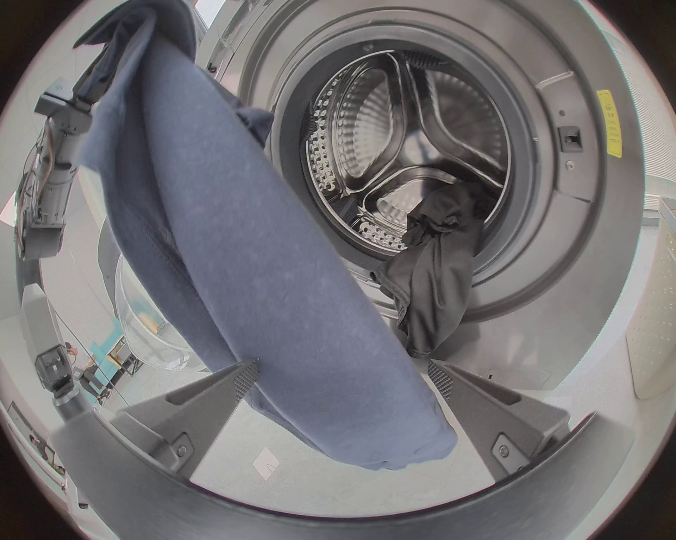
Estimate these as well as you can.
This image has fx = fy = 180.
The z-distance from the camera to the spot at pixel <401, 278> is 23.8 centimetres.
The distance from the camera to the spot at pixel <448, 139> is 29.6 centimetres.
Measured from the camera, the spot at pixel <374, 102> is 33.6 centimetres away.
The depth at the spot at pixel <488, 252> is 16.0 centimetres.
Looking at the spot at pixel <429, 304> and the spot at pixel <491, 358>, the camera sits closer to the spot at pixel <429, 304>.
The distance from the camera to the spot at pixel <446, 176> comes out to 35.1 centimetres.
